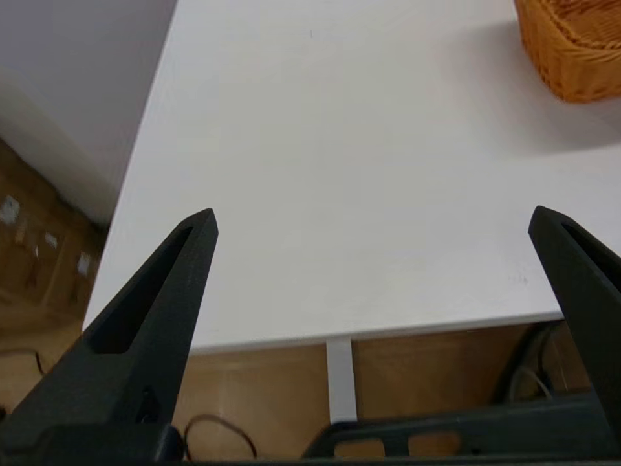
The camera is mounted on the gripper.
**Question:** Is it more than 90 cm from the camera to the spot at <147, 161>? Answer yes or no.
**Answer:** no

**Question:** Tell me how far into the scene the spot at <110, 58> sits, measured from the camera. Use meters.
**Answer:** 0.774

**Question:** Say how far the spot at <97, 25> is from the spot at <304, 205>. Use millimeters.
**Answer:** 572

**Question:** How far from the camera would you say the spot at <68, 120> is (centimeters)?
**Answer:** 89.7

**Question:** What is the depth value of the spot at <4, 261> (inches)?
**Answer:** 39.2

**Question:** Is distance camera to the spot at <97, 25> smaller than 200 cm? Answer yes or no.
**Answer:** yes

